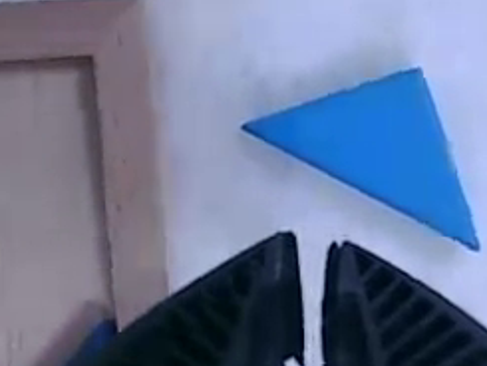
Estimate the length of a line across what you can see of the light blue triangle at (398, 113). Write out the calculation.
Real size ≈ 2.5 cm
Edges: (358, 192), (421, 70)
Apparent size = √((421 - 358)² + (192 - 70)²) = 137 px
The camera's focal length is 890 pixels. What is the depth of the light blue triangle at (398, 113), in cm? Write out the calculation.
Depth = focal length · real size / apparent size = 890 · 2.5 / 137 = 16.2 cm
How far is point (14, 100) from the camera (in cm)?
16.7
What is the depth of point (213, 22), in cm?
16.7
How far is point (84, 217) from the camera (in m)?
0.168
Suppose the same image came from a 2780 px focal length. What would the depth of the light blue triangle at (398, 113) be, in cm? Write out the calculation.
Depth = focal length · real size / apparent size = 2780 · 2.5 / 137 = 50.7 cm
